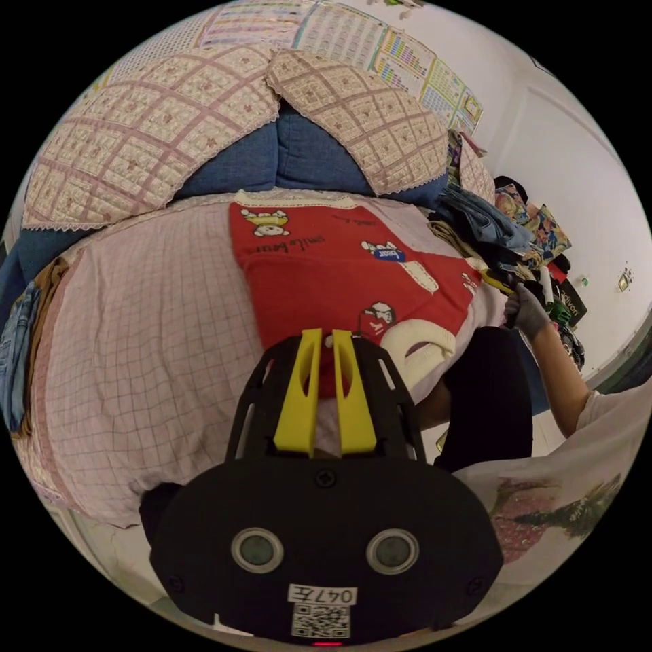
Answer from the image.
Which lies at the greater depth: the spot at pixel 168,386 or the spot at pixel 467,271?
The spot at pixel 467,271.
Camera distance of the spot at pixel 489,302? A rough figure will do. Spell it out.
Five hundred thirteen millimetres.
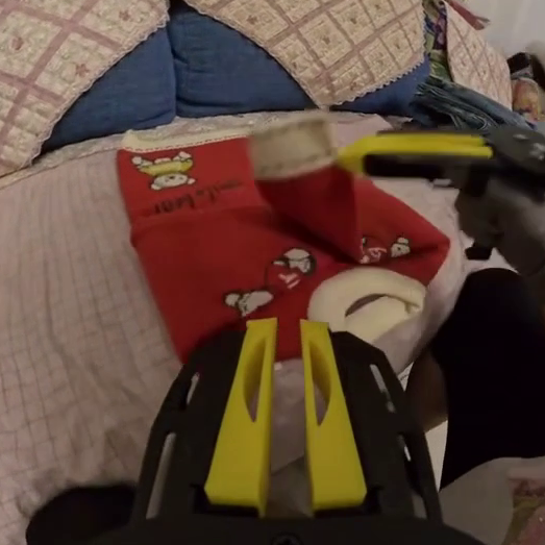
Which lies at the greater depth: the spot at pixel 263,84 or the spot at pixel 403,305?
The spot at pixel 263,84.
Camera distance of the spot at pixel 336,386? A rough figure will do. Spell it out.
Eighty-four millimetres.
